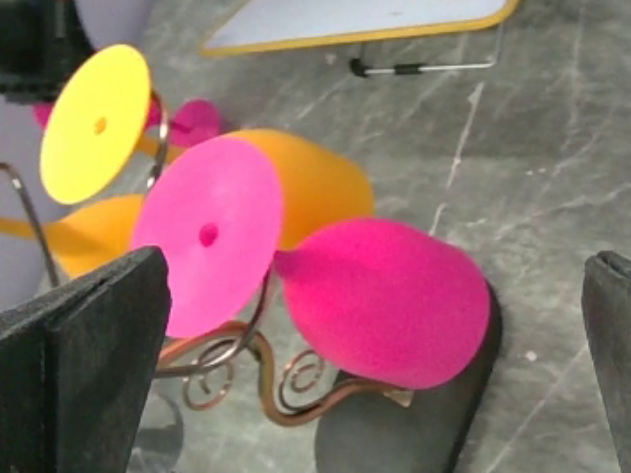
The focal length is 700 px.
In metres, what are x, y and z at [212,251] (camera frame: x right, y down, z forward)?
(-0.037, 0.005, 0.263)

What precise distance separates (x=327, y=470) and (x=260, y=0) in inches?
16.62

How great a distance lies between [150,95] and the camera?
0.308 meters

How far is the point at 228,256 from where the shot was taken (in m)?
0.256

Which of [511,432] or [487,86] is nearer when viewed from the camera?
[511,432]

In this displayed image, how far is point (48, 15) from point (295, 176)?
283 mm

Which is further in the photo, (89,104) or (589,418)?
(589,418)

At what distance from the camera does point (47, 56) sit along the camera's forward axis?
546 mm

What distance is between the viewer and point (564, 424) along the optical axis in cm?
49.6

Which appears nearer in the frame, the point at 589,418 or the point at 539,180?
the point at 589,418

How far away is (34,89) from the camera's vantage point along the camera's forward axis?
0.556 meters

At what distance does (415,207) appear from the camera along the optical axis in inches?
24.07

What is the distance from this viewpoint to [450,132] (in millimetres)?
606

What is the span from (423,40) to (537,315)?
0.928 feet

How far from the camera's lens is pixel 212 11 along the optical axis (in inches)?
33.15

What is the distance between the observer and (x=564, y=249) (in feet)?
1.714

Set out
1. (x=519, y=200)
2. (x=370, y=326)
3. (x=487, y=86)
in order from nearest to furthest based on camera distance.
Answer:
(x=370, y=326)
(x=519, y=200)
(x=487, y=86)

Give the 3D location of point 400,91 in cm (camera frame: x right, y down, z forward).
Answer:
(8.1, -13.7, 64.8)

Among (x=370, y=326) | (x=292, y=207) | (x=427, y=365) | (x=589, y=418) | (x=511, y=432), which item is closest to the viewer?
(x=370, y=326)

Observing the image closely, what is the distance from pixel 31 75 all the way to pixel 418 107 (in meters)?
0.320

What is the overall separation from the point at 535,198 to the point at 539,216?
0.050 ft

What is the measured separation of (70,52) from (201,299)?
37.8 cm

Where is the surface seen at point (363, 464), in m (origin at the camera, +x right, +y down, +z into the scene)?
(0.039, 0.179, 0.568)
